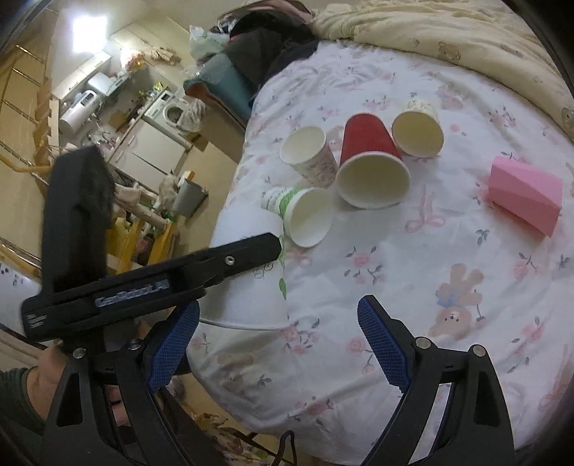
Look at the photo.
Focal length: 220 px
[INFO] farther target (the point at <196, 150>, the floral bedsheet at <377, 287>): point at <196, 150>
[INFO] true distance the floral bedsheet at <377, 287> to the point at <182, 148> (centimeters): 291.1
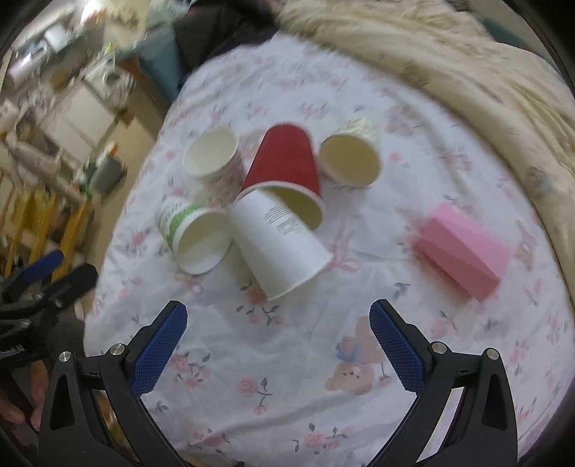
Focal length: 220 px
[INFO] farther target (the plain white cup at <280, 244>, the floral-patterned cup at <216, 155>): floral-patterned cup
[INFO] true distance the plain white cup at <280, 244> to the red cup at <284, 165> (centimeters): 7.4
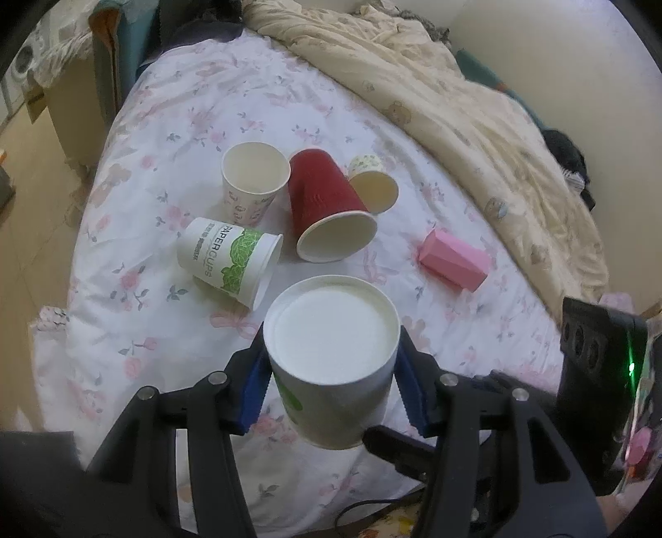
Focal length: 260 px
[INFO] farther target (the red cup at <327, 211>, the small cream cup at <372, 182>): small cream cup
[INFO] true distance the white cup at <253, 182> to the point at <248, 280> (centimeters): 9.3
